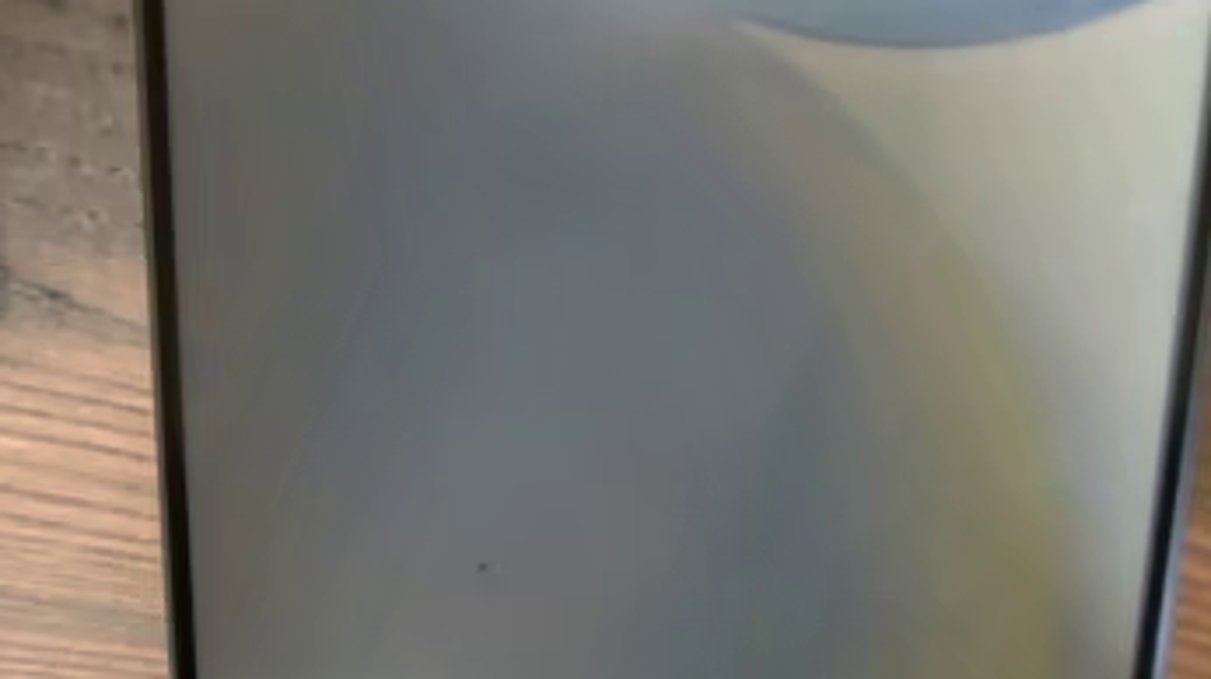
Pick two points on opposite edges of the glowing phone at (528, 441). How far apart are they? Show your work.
Actual size ≈ 7.2 cm
Opposite edges: (169, 441), (1191, 441)
Size in the image = 1191 − 169 = 1022 px
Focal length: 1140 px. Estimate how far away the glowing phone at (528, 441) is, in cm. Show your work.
Depth = focal length × actual size / size in the image = 1140 × 7.2 / 1022 = 8.0 cm
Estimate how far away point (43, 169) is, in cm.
13.1
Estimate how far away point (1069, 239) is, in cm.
7.6
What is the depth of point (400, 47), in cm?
7.0
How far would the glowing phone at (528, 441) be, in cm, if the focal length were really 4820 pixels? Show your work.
Depth = focal length × actual size / size in the image = 4820 × 7.2 / 1022 = 34.0 cm
